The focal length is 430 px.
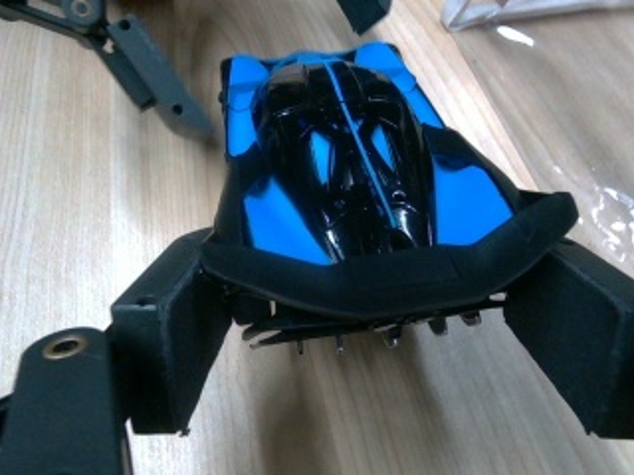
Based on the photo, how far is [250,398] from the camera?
0.408 ft

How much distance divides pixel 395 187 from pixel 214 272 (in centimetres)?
3.6

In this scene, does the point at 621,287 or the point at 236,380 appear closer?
the point at 621,287

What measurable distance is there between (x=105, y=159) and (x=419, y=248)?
14.3 cm

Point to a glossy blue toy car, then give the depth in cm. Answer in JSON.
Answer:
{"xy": [357, 157], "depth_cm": 8.1}

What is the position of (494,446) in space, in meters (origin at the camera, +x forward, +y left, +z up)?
(0.119, -0.050, -0.059)

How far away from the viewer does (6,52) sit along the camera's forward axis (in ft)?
0.656

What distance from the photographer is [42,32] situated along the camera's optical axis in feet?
0.682

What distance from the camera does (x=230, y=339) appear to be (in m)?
0.133

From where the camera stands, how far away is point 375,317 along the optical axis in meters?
0.065

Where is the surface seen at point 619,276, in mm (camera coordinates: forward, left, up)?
(75, -54, -7)

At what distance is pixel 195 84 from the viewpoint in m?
0.192

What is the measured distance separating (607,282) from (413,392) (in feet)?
0.228

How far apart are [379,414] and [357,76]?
0.301 feet

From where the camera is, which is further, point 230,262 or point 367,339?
point 367,339

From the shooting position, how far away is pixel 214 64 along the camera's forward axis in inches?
7.85

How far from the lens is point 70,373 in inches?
2.38

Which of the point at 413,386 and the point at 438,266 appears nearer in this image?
the point at 438,266
